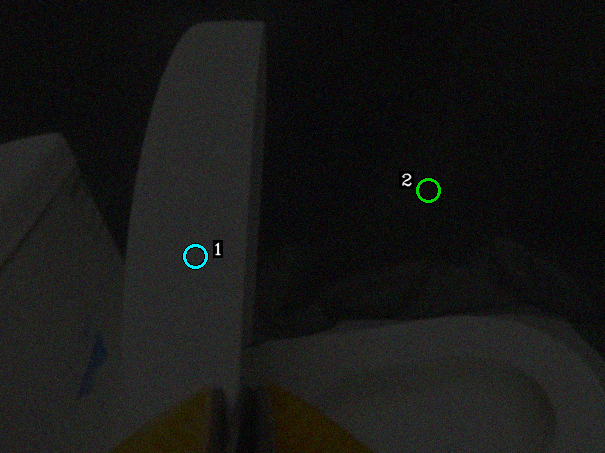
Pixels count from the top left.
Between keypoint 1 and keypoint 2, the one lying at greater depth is keypoint 2.
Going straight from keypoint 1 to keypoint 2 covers 37 inches.
